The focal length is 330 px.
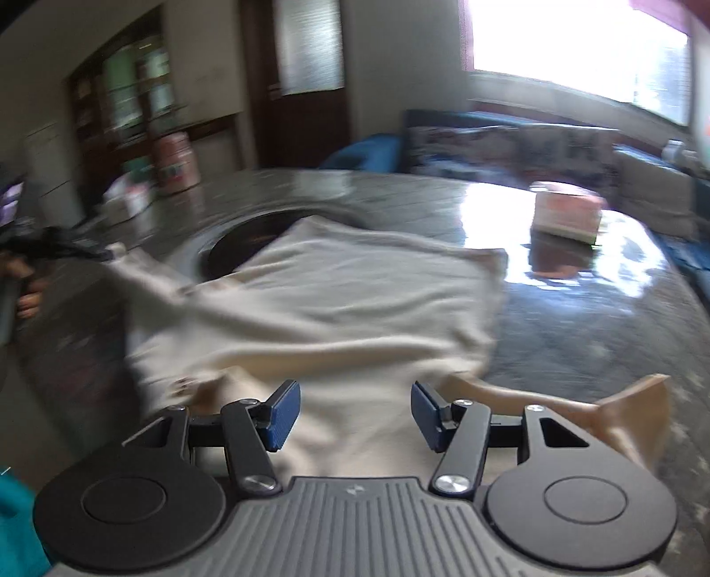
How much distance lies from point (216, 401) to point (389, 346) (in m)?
0.128

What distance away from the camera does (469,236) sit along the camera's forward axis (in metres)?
0.409

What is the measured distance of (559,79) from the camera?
1758 mm

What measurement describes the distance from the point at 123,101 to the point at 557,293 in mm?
4768

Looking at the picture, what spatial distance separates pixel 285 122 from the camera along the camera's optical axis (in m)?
2.273

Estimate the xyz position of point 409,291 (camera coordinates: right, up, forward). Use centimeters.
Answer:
(5.1, 1.6, 30.9)

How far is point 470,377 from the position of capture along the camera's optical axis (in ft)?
0.683

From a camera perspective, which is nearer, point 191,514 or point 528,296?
point 191,514

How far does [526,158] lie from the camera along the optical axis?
4.909 feet

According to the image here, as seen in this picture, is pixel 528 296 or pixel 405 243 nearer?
pixel 528 296

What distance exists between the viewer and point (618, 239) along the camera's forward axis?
15.85 inches

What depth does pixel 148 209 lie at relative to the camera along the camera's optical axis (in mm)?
636

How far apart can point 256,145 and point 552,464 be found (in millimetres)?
2709

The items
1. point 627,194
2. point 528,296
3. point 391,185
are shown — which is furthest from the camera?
point 627,194

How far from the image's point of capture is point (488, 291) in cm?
29.9

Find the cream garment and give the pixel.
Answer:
[337, 302]

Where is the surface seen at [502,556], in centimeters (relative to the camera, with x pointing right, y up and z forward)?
(2.3, -3.8, 3.6)

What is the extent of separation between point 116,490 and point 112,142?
4.610 m
